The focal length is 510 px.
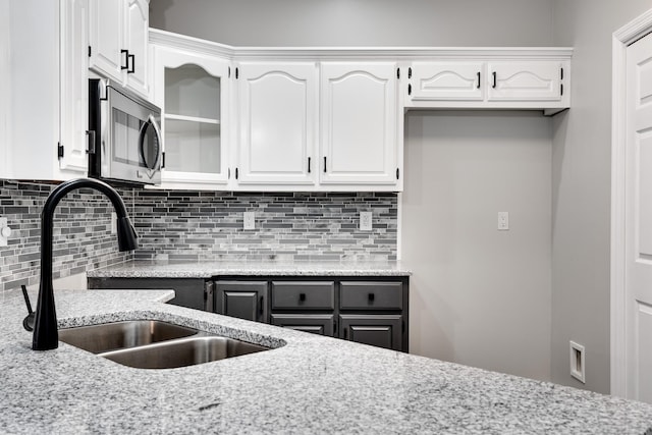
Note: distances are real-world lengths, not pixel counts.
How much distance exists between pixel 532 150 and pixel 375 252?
1.20 metres

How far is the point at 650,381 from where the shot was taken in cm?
226

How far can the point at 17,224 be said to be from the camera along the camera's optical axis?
79.5 inches

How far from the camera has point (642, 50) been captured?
233 cm

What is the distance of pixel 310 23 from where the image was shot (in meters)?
3.31

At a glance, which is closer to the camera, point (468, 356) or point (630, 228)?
point (630, 228)

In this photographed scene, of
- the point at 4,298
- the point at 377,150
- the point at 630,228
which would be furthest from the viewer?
the point at 377,150

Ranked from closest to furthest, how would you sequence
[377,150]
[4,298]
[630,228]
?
1. [4,298]
2. [630,228]
3. [377,150]

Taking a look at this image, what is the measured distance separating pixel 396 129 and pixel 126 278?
1.68m

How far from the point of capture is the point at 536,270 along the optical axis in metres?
3.28

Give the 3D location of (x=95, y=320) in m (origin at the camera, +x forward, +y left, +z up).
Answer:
(1.44, 0.65, -0.29)

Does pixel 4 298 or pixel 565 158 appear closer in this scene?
pixel 4 298

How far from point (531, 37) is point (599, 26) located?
633 mm

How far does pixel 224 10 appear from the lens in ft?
10.8

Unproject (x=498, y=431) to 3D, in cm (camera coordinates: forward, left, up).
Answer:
(66, -22, -28)

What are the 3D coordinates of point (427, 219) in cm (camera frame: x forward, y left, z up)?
(329, -65, -1)

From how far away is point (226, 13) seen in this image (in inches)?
130

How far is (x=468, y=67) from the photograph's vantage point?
9.87ft

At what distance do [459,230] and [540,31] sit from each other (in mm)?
1375

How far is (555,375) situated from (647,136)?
1.62 meters

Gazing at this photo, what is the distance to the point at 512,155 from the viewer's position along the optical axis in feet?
10.8

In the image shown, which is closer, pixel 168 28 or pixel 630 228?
pixel 630 228

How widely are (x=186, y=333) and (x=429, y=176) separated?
223 centimetres
